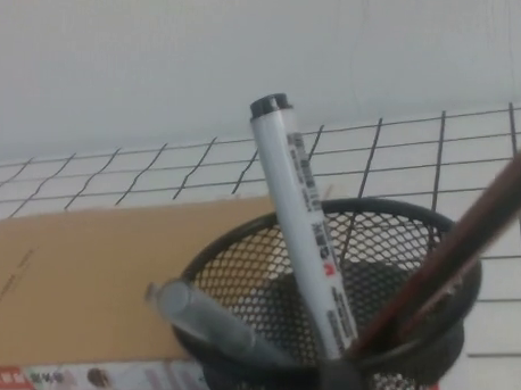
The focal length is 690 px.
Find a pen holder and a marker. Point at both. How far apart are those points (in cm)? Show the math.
Pen holder: pixel (382, 238), depth ≈ 23.0 cm
Marker: pixel (279, 139), depth ≈ 22.0 cm
Difference across the image ≈ 4.7 cm
Depth difference = 23.0 - 22.0 = 1.0 cm
Total distance = √(difference across the image² + depth difference²) = √(4.7² + 1.0²) = 4.8 cm
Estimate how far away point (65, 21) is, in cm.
59.2
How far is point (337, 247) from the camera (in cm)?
24.0
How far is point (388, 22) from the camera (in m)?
0.52
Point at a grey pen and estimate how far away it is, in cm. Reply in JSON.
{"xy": [180, 303], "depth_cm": 16.7}
